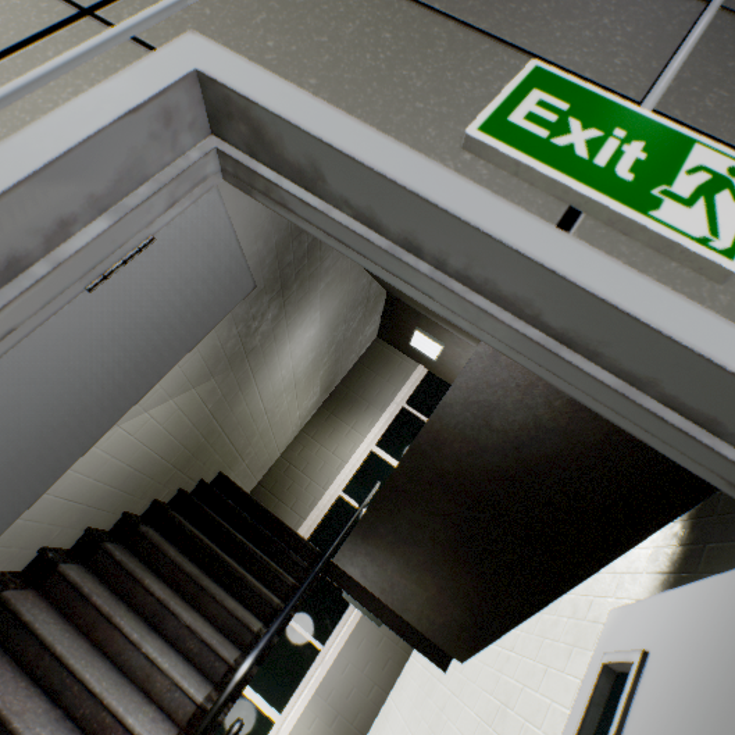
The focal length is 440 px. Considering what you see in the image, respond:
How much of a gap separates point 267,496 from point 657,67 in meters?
6.38

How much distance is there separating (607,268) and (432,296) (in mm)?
288

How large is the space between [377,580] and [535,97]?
4.24 m

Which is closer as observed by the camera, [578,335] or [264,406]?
[578,335]

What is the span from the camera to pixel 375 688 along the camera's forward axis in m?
5.61

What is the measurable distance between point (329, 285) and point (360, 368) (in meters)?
3.20

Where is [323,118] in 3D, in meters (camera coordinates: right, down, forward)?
(-0.08, -0.42, 0.75)

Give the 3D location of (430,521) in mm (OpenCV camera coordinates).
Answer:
(495, 1233, 3605)

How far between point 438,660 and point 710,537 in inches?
121

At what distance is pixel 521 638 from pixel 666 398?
3.48 meters

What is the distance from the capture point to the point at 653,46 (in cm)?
98

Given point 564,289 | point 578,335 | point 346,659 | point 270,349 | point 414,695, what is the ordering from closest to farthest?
point 564,289 → point 578,335 → point 270,349 → point 414,695 → point 346,659

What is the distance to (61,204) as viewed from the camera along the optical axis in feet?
2.33

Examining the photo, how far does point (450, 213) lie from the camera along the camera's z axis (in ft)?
2.25

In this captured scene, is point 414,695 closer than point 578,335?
No

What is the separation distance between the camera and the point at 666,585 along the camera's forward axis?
95.3 inches

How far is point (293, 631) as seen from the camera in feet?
19.5

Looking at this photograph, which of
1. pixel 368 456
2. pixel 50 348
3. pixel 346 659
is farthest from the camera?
pixel 368 456

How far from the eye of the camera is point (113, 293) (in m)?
0.92

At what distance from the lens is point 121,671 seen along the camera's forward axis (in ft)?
8.23

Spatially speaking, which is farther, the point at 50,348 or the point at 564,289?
the point at 50,348

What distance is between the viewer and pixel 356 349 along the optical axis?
697 cm

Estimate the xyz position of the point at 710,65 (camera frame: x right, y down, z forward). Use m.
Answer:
(0.73, -0.65, 0.97)
